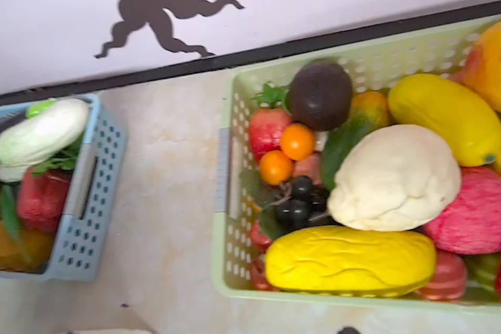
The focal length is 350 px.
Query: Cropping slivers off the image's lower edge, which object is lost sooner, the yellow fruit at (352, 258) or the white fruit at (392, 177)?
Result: The yellow fruit
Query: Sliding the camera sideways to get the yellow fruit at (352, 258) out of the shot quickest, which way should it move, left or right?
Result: Left
